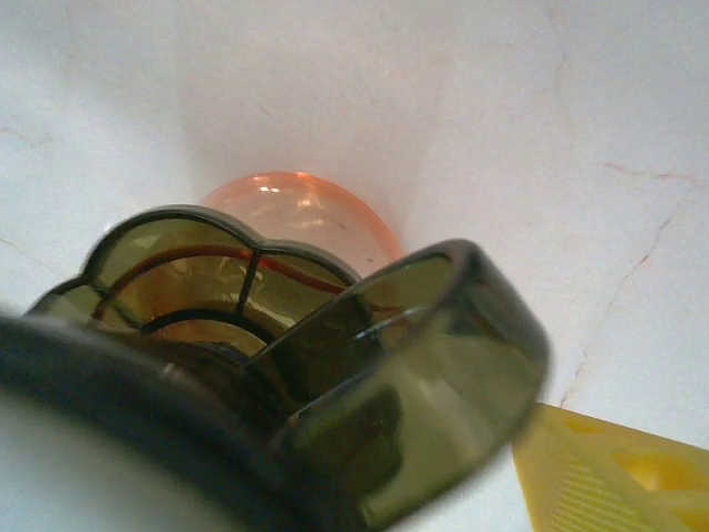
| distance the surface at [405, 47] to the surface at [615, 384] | 17 centimetres |
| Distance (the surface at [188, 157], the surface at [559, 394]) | 20 centimetres |
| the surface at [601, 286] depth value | 19 centimetres |
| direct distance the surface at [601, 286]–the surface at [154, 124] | 20 centimetres |
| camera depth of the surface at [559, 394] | 20 centimetres |
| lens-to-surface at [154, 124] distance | 18 centimetres |
